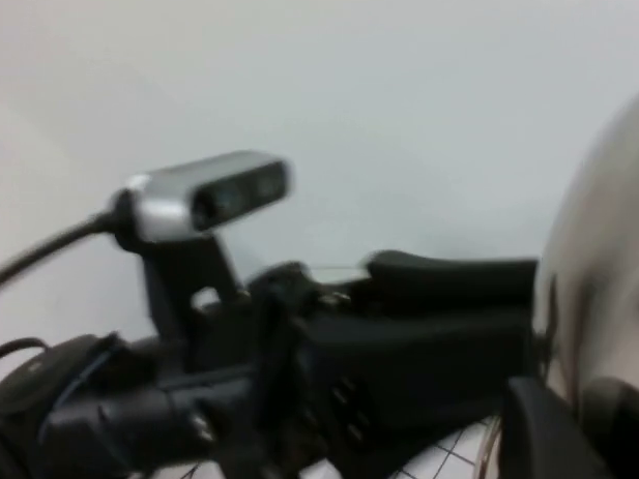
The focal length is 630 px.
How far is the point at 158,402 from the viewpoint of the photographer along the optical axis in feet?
0.694

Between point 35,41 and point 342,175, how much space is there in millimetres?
437

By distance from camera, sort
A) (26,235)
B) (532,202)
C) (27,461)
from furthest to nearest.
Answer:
(26,235), (532,202), (27,461)

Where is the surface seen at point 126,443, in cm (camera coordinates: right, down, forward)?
(-6.6, 7.0, 21.5)

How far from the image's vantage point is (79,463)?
8.84 inches

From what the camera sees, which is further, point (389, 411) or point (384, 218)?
point (384, 218)

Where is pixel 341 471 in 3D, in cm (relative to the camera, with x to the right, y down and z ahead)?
(0.6, 6.4, 17.1)

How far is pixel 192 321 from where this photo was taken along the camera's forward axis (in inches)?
9.23

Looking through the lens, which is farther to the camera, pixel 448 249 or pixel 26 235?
pixel 26 235

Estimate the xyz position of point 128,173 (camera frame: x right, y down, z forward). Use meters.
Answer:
(-0.288, -0.100, 0.953)

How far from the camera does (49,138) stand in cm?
97.7

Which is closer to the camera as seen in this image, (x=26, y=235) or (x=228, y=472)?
(x=228, y=472)

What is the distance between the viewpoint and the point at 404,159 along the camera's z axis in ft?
2.203

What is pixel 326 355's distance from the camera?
0.184 meters

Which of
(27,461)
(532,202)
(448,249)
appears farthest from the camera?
(448,249)

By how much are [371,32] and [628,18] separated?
0.208m

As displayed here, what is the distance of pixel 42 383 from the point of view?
243 millimetres

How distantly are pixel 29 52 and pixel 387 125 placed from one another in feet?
1.705

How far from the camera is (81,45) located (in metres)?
0.797

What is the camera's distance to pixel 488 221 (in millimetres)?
683

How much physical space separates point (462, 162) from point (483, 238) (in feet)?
0.421

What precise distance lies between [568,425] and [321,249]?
92.0cm

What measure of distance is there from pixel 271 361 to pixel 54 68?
811mm
